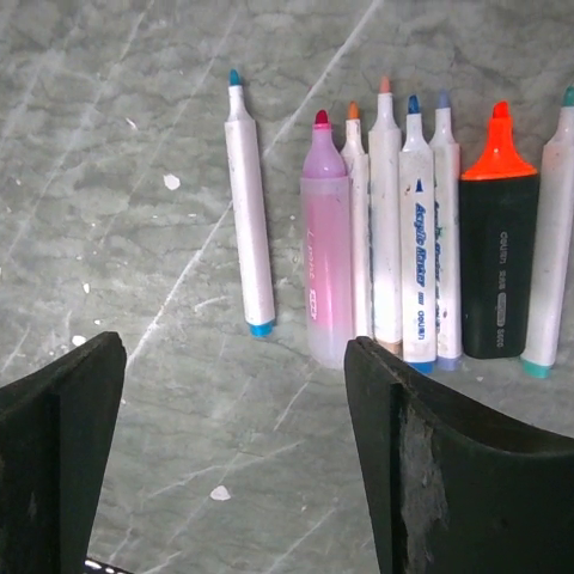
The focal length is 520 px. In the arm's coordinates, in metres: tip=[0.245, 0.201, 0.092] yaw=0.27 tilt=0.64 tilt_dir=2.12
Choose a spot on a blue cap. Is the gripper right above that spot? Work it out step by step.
Blue cap: at (261, 329)
Going straight down, the gripper lands at: (281, 278)
Gap right in the image ≈ -0.007 m
Gap up in the image ≈ -0.021 m
Image right, in the arm's axes = (cos(yaw), sin(yaw)) = (cos(0.27), sin(0.27)) = (0.964, 0.267)
Image up, in the arm's axes = (-sin(yaw), cos(yaw)) = (-0.267, 0.964)
Move = gap right · image right + gap up · image up = -0.007 · (0.964, 0.267) + (-0.021) · (-0.267, 0.964) = (-0.001, -0.022) m
New position = tip + move = (0.245, 0.201) + (-0.001, -0.022) = (0.244, 0.179) m
Length of the move = √((-0.001)² + (-0.022)²) = 0.022 m
Lined up (within 0.02 m)? 0.022 ≥ 0.02, so no
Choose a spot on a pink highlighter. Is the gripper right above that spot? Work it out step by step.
Pink highlighter: at (324, 172)
Going straight down, the gripper lands at: (281, 278)
Gap right in the image ≈ 0.018 m
Gap up in the image ≈ 0.048 m
Image right, in the arm's axes = (cos(yaw), sin(yaw)) = (cos(0.27), sin(0.27)) = (0.964, 0.267)
Image up, in the arm's axes = (-sin(yaw), cos(yaw)) = (-0.267, 0.964)
Move = gap right · image right + gap up · image up = 0.018 · (0.964, 0.267) + 0.048 · (-0.267, 0.964) = (0.005, 0.051) m
New position = tip + move = (0.245, 0.201) + (0.005, 0.051) = (0.250, 0.252) m
Length of the move = √(0.005² + 0.051²) = 0.051 m
Lined up (within 0.02 m)? 0.051 ≥ 0.02, so no
